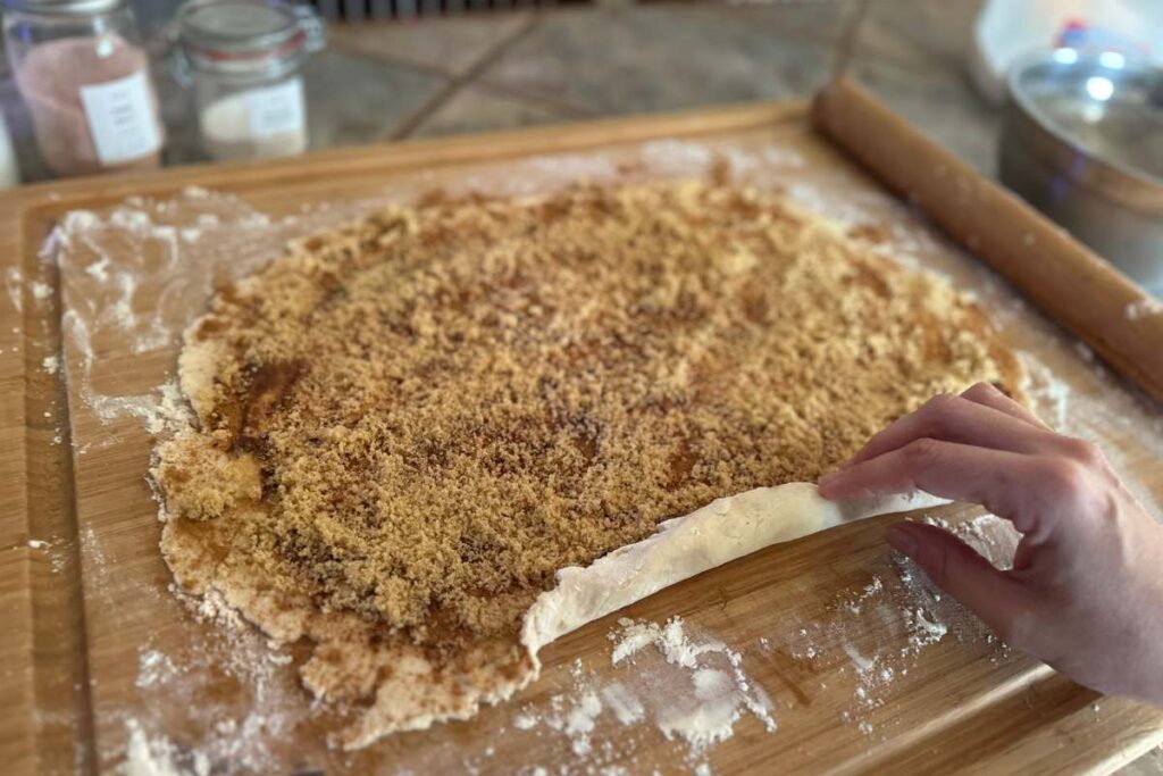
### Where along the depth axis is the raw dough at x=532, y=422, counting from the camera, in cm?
60.1

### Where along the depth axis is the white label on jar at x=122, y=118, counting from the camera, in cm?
71.3

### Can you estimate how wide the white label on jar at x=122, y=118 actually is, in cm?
4.8

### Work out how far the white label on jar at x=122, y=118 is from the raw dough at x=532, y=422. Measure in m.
0.319

